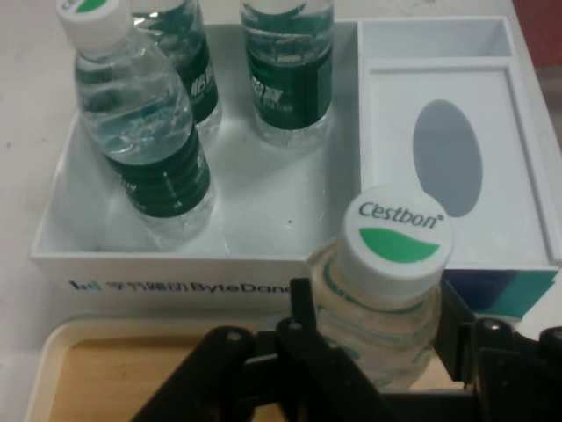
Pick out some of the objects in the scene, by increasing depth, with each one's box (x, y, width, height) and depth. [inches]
1. wooden tray: [25, 320, 437, 102]; 13.6 in
2. white plastic organizer box: [31, 18, 531, 291]; 13.8 in

